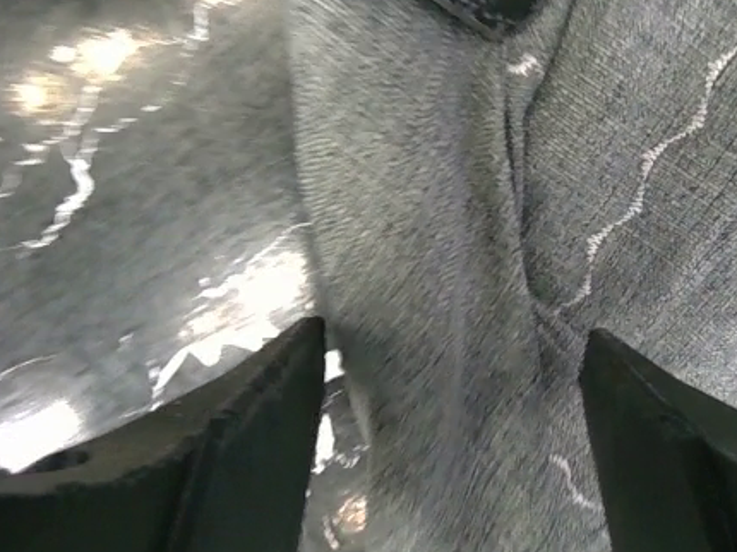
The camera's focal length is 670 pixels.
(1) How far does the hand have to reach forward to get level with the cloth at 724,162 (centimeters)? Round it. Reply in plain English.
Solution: Depth-wise, along the approach, the cloth at 724,162 lies in front of the fingers by 4 cm.
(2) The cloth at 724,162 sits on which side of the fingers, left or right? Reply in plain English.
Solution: Measured against the claw, the cloth at 724,162 lies right.
